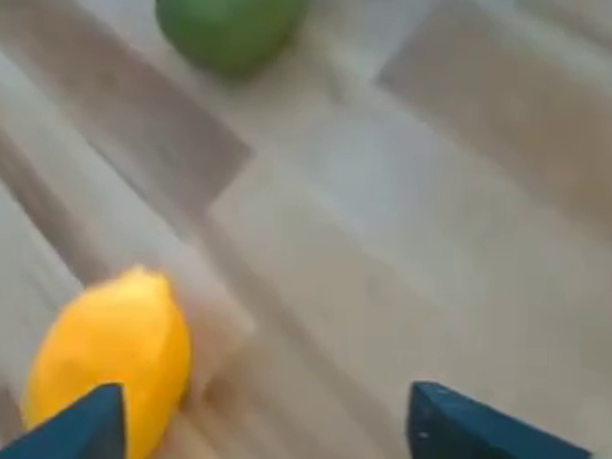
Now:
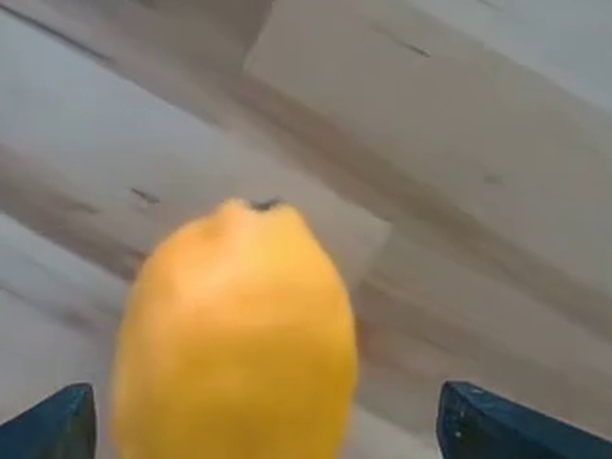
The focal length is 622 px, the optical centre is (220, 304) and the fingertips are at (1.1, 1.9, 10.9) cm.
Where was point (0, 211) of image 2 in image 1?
[66, 265]
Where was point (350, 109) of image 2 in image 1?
[255, 247]
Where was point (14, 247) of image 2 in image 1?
[65, 287]
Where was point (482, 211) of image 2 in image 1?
[314, 327]
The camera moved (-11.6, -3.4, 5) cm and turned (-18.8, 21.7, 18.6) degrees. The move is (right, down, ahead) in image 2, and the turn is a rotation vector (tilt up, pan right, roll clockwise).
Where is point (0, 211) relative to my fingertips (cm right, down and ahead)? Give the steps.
Match in image 1: (66, 265)
Lens distortion: small
Corrected for the turn = (66, 265) rotated by (18.8, -21.7, -18.6) degrees = (-292, 133)
Disparity in x = -292 − 0 = -292 px
Pixels from centre = -292 − 220 = -512 px
Depth = (focal length × move right − pixels from centre × move ahead) / disparity = (622 × (-11.6) − (-512) × 5) / (-292) = (-7215.2 − (-2560)) / (-292) = -4655.2 / (-292) = 15.9 cm
Right of the camera = (x − centre x) × depth / focal length = (0 − 220) × 15.9 / 622 = -5.6 cm
Down from the camera = (y − centre y) × depth / focal length = (211 − 304) × 15.9 / 622 = -2.4 cm
From the fingertips = (right, down, depth) − fingertips = (-5.6, -2.4, 15.9) − (1.1, 1.9, 10.9) = (-6.7, -4.3, 5.0) cm
Between the fingers? no
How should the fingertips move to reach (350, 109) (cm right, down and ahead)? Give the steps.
Match in image 1: (255, 247)
Lens distortion: small
Corrected for the turn = (255, 247) rotated by (18.8, -21.7, -18.6) degrees = (-55, 50)
Disparity in x = -55 − 350 = -405 px
Pixels from centre = -55 − 220 = -275 px
Depth = (focal length × move right − pixels from centre × move ahead) / disparity = (622 × (-11.6) − (-275) × 5) / (-405) = (-7215.2 − (-1375)) / (-405) = -5840.2 / (-405) = 14.4 cm
Right of the camera = (x − centre x) × depth / focal length = (350 − 220) × 14.4 / 622 = 3.0 cm
Down from the camera = (y − centre y) × depth / focal length = (109 − 304) × 14.4 / 622 = -4.5 cm
From the fingertips = (right, down, depth) − fingertips = (3.0, -4.5, 14.4) − (1.1, 1.9, 10.9) = (1.9, -6.4, 3.5) cm
Between the fingers? no
